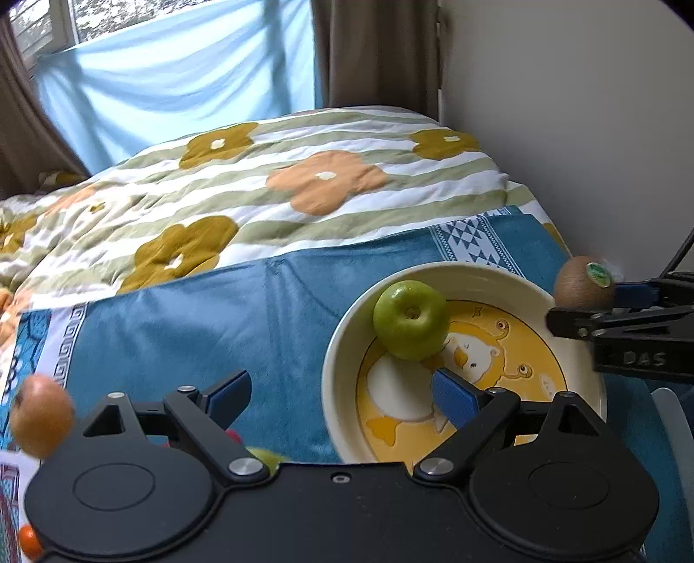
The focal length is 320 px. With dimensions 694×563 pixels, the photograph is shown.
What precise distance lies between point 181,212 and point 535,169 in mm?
1023

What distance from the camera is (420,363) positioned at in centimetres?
22.9

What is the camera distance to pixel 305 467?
6.4cm

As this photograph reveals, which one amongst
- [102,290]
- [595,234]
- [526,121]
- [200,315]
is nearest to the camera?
[200,315]

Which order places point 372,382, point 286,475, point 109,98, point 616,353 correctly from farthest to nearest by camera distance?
point 109,98, point 372,382, point 616,353, point 286,475

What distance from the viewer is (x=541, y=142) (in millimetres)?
749

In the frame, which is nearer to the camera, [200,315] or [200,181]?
[200,315]

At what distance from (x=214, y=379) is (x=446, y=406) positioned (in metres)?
0.181

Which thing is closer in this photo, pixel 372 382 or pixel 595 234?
pixel 372 382

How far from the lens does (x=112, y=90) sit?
94.2 centimetres

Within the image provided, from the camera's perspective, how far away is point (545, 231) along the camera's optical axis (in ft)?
1.036

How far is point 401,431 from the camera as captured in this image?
0.197 m

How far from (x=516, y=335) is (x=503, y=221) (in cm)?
15.5

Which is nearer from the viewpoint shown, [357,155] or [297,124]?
[357,155]

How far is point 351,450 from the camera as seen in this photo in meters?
0.167

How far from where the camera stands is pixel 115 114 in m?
1.029

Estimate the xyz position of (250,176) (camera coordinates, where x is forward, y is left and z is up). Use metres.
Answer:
(0.789, 0.241, 0.328)

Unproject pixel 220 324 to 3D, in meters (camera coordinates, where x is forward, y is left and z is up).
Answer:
(0.266, 0.105, -0.021)

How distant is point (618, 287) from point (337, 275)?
23.7 centimetres

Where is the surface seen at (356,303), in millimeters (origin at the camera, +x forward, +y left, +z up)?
(228, -10, -2)

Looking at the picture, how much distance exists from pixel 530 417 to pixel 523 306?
180 mm

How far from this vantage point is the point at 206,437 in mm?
72

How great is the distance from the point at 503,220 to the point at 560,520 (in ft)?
1.150
